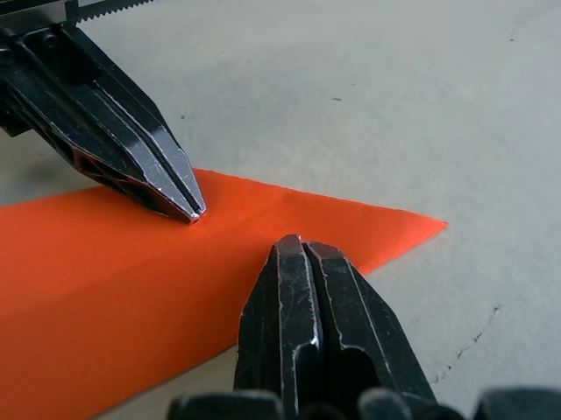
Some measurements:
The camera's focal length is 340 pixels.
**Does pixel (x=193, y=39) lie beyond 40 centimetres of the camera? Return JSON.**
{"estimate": false}

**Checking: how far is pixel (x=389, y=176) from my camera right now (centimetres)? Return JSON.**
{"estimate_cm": 13.2}

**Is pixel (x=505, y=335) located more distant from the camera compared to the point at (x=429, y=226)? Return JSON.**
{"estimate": false}

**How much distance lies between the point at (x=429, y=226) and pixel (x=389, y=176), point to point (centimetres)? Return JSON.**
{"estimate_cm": 2.6}

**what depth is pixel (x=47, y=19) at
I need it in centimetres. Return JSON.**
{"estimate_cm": 10.9}

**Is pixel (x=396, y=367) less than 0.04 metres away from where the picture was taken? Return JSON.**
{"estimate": false}

